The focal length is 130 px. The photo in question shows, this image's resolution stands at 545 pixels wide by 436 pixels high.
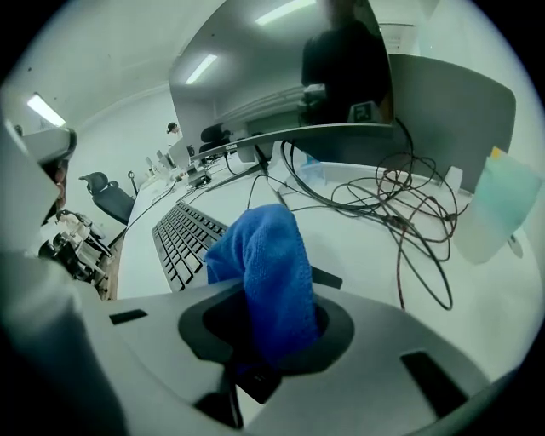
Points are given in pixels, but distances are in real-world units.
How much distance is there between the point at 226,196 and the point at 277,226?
29.0 cm

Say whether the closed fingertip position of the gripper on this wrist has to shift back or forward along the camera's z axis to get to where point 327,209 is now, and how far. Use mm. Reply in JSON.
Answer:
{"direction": "forward", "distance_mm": 96}

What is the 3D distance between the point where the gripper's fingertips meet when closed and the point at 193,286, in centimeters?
10.1

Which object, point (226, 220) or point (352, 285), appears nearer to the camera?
point (352, 285)

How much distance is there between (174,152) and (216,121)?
1118 mm

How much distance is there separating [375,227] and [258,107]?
0.884 feet

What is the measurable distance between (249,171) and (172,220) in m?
0.25

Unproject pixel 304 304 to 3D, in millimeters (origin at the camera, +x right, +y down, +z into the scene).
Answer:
(20, 54, 68)

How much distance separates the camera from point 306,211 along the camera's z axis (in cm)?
21.3

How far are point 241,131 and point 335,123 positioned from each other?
0.19 m

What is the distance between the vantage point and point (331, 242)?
158 mm

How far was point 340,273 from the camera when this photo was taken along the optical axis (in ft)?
0.41

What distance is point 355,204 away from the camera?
0.19 metres

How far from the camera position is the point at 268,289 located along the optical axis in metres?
0.08

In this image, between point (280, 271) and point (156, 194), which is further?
point (156, 194)

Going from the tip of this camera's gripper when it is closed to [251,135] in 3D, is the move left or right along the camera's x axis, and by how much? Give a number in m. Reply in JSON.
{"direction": "left", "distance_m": 0.033}

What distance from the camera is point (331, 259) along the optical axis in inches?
5.54

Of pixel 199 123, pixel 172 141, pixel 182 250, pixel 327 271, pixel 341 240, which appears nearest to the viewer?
pixel 327 271

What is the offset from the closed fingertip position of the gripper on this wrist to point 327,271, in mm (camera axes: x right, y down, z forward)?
(70, 10, 26)

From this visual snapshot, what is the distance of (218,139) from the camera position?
0.30 meters

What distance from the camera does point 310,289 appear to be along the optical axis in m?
0.07

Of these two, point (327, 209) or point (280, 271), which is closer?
point (280, 271)

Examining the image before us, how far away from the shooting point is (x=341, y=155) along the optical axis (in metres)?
0.28

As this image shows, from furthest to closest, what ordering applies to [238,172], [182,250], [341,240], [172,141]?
1. [172,141]
2. [238,172]
3. [182,250]
4. [341,240]

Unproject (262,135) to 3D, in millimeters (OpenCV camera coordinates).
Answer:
(-17, -149, 218)

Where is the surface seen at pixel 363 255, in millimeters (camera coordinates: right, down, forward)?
(109, 48, 131)

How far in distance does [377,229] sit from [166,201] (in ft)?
2.38
